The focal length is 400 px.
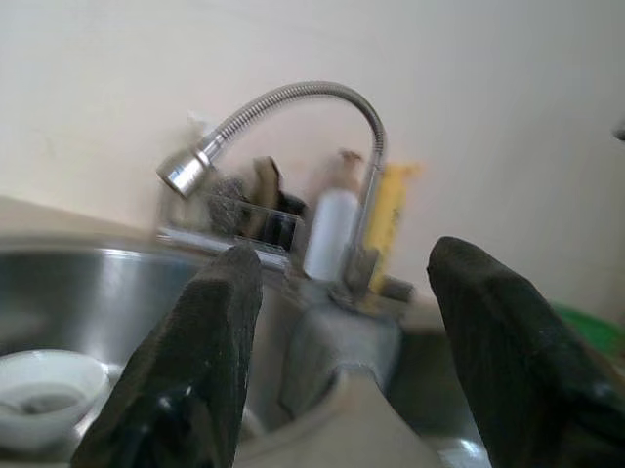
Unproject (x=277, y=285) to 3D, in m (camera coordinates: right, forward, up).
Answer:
(-0.047, 0.540, -0.077)

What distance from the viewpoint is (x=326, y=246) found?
57.5 cm

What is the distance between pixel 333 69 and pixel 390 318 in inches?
14.98

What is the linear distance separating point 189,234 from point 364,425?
1.264ft

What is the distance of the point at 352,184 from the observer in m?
0.586

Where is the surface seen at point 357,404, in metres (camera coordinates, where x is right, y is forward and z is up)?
(0.034, 0.295, -0.132)

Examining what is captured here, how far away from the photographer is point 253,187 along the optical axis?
22.76 inches

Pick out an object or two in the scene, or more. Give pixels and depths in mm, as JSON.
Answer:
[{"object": "faucet", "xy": [283, 97], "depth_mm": 418}]

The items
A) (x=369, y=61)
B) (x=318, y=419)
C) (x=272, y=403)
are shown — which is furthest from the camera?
(x=369, y=61)

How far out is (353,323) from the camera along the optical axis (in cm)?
44.8

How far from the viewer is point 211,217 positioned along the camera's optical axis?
23.01 inches

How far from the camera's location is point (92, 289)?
49.4 cm

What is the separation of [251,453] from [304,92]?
1.137 feet

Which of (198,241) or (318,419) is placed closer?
(318,419)

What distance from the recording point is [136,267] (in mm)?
521

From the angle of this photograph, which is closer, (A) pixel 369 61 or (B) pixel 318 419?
(B) pixel 318 419

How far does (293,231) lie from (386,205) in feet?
0.466

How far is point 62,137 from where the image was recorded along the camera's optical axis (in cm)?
62.3
